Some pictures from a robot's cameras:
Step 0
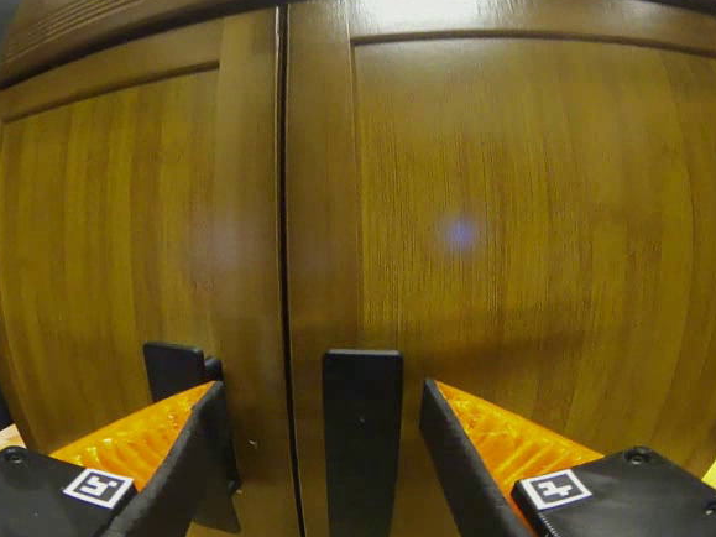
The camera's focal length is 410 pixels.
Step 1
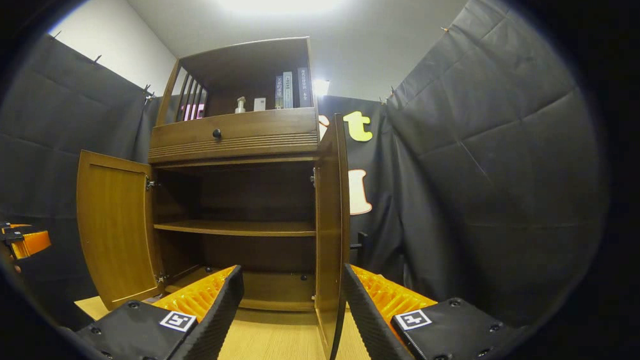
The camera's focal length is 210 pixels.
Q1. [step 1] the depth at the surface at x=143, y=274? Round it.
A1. 42cm.

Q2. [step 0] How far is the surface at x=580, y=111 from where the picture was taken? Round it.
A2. 14cm.

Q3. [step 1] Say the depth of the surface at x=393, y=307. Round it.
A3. 8cm.

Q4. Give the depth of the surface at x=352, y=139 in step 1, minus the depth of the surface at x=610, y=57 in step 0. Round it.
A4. 128cm.

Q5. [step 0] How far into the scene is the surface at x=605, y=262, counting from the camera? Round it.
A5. 15cm.

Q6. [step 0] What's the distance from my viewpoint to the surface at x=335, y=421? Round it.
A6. 16cm.

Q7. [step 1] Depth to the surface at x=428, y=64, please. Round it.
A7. 82cm.

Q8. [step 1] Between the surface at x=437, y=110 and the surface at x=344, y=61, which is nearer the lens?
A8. The surface at x=437, y=110.

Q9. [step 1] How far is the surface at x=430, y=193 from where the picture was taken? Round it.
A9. 95cm.

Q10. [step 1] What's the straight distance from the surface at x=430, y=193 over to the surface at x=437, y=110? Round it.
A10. 46cm.

